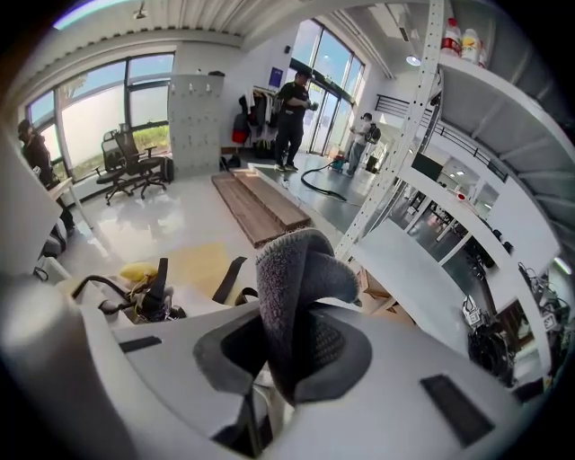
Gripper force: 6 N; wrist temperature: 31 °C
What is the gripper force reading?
The gripper force reads 6 N.

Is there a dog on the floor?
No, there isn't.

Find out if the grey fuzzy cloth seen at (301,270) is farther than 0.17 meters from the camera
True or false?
false

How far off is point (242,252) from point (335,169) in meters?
3.33

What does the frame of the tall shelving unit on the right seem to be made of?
White-painted metal

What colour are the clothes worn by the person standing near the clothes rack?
The person near the clothes rack is wearing black.

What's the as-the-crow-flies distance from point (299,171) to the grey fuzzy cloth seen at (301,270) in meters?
2.77

